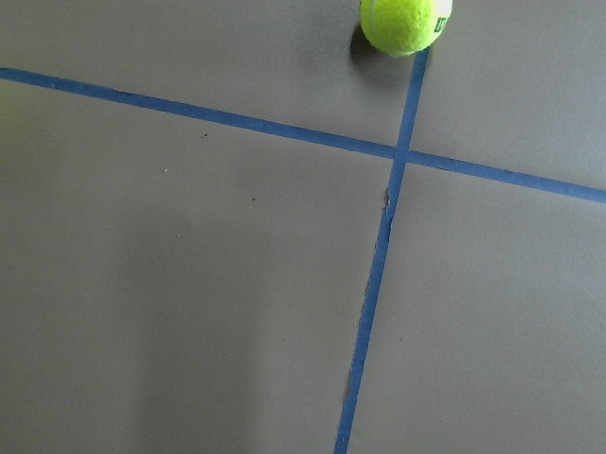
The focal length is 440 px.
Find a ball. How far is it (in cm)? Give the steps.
Pixel: (401, 27)
Edges: (362, 28), (443, 28)
Apparent size = 443 - 362 = 81 px
Actual size: about 5.8 cm
Distance from the camera = focal length * actual size / apparent size = 440 * 5.8 / 81 = 31.5 cm
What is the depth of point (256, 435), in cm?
34.9
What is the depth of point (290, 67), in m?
0.357
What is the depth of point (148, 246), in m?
0.352
